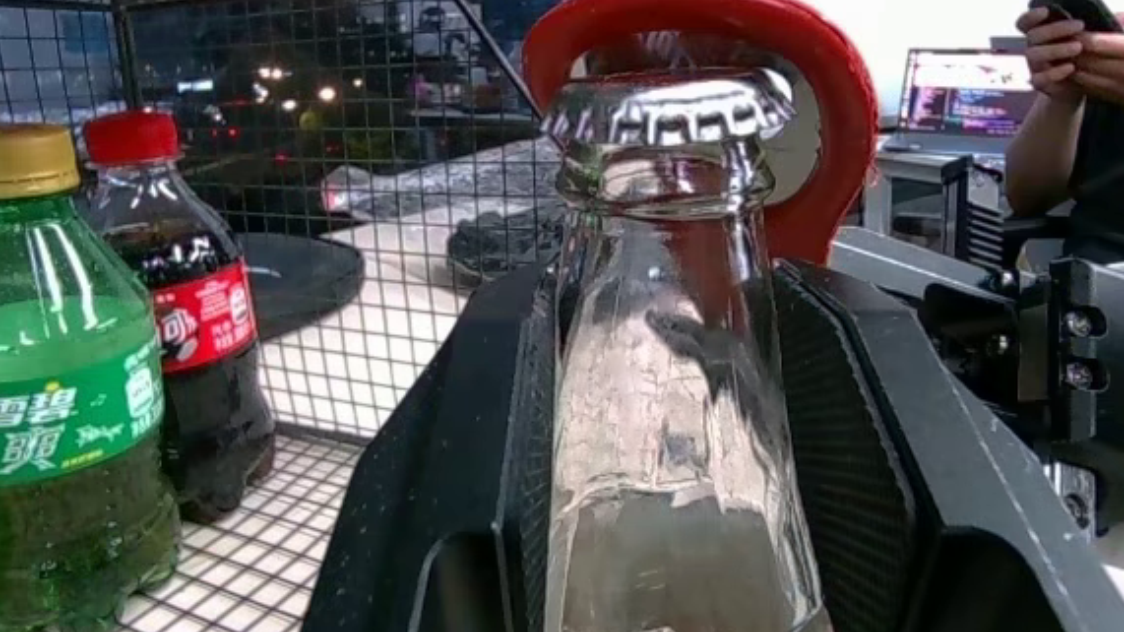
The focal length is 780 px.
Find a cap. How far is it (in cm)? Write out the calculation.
Position in the image: (14, 162)
Edge pixels: (21, 125), (21, 197)
Span in the image = 197 - 125 = 72 px
Real span ≈ 2.1 cm
Depth = focal length * real span / span in the image = 780 * 2.1 / 72 = 22.8 cm
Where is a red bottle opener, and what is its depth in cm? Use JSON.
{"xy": [609, 14], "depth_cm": 9.4}
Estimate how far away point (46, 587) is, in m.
0.242
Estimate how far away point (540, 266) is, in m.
0.097
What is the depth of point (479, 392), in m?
0.068
